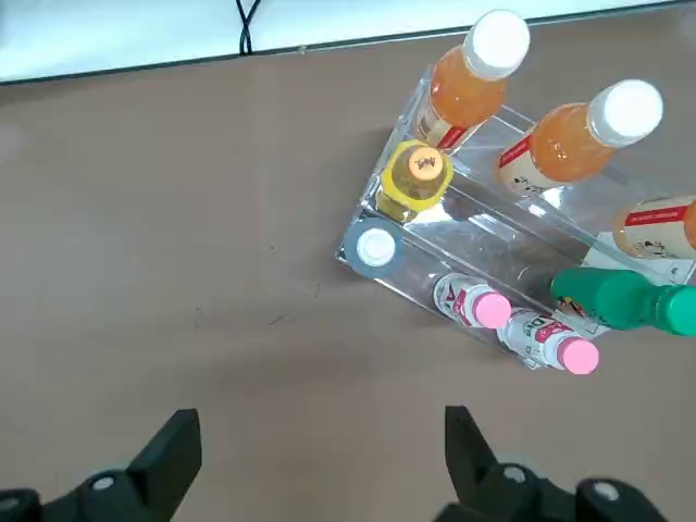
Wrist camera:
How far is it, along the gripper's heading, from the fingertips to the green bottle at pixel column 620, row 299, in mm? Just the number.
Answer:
268
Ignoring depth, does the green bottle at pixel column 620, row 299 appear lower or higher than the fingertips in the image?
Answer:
higher
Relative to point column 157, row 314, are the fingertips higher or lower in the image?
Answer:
lower
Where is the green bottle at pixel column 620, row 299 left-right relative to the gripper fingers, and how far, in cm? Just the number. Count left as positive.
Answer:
-28.2
